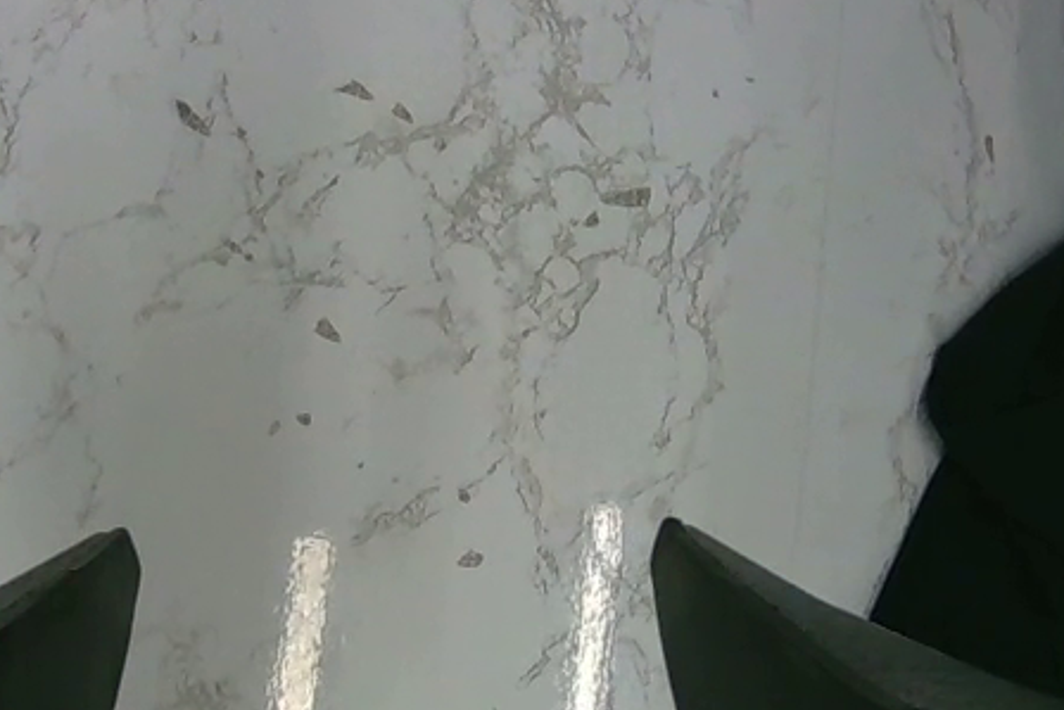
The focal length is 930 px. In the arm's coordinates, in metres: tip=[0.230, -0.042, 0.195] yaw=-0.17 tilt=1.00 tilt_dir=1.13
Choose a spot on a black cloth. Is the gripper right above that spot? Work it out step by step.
Black cloth: pixel (1017, 575)
Where the gripper would land: (190, 526)
Error right in the picture ≈ 0.408 m
Error up in the picture ≈ -0.034 m
Picture right, in the arm's axes = (cos(yaw), sin(yaw)) = (cos(-0.17), sin(-0.17)) = (0.986, -0.169)
Picture up, in the arm's axes = (-sin(yaw), cos(yaw)) = (0.169, 0.986)
Move = error right × picture right + error up × picture up = 0.408 × (0.986, -0.169) + (-0.034) × (0.169, 0.986) = (0.397, -0.102) m
New position = tip + move = (0.230, -0.042) + (0.397, -0.102) = (0.627, -0.144) m
Length of the move = √(0.397² + (-0.102)²) = 0.410 m
Lined up (within 0.02 m)? 0.410 ≥ 0.02, so no
